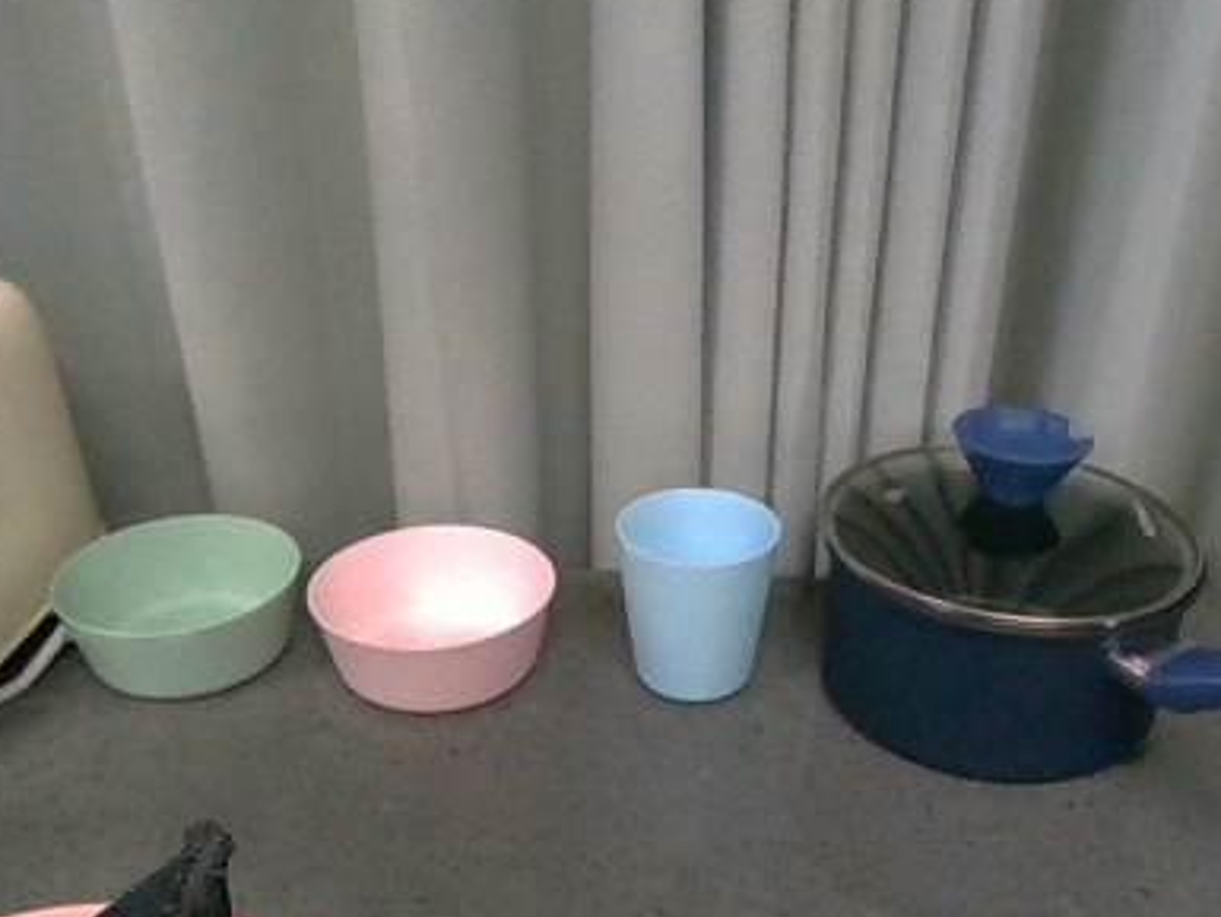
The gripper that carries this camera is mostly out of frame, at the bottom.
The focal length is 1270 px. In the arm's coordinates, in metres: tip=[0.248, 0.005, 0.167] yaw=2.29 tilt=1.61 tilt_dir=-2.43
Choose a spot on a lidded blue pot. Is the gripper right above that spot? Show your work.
Lidded blue pot: at (1003, 636)
Going straight down, the gripper lands: below the image
Error right in the image ≈ 0.135 m
Error up in the image ≈ 0.370 m
Image right, in the arm's axes = (cos(yaw), sin(yaw)) = (cos(2.29), sin(2.29)) = (-0.659, 0.752)
Image up, in the arm's axes = (-sin(yaw), cos(yaw)) = (-0.752, -0.659)
Move = error right * image right + error up * image up = 0.135 * (-0.659, 0.752) + 0.370 * (-0.752, -0.659) = (-0.367, -0.142) m
Target = tip + move = (0.248, 0.005) + (-0.367, -0.142) = (-0.119, -0.137) m
Length of the move = sqrt((-0.367)^2 + (-0.142)^2) = 0.394 m
Lined up (within 0.02 m)? 0.394 >= 0.02, so no
